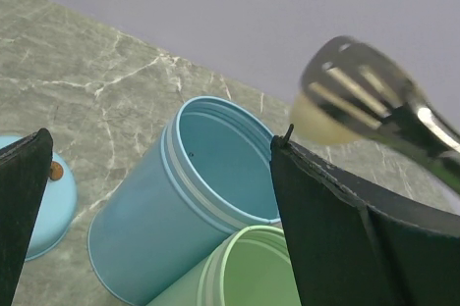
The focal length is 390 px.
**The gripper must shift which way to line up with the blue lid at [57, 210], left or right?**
left

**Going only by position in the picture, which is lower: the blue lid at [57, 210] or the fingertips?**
the blue lid at [57, 210]

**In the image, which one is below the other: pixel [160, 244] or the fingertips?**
pixel [160, 244]

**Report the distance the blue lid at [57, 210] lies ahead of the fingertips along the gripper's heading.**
approximately 0.047 metres

